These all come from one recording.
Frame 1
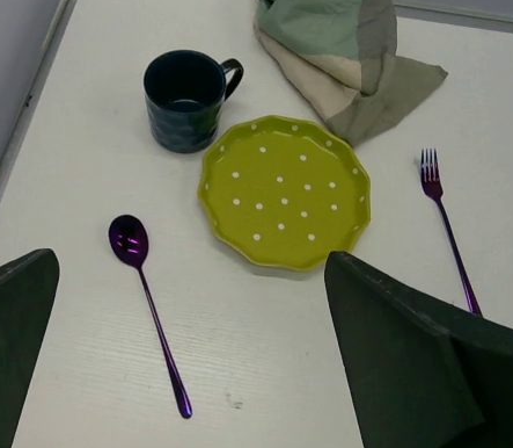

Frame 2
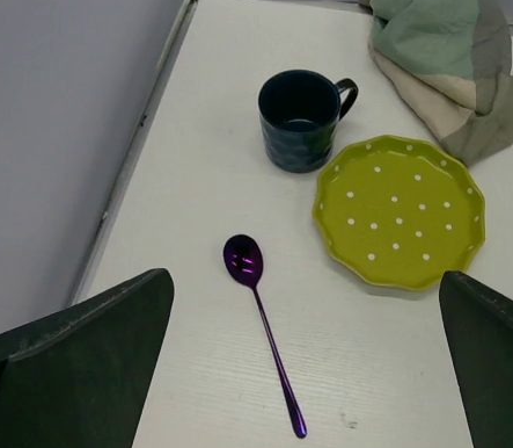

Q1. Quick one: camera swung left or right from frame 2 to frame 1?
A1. right

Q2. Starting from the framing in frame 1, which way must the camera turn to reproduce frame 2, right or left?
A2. left

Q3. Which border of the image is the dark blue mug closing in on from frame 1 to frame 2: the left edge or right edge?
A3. right edge

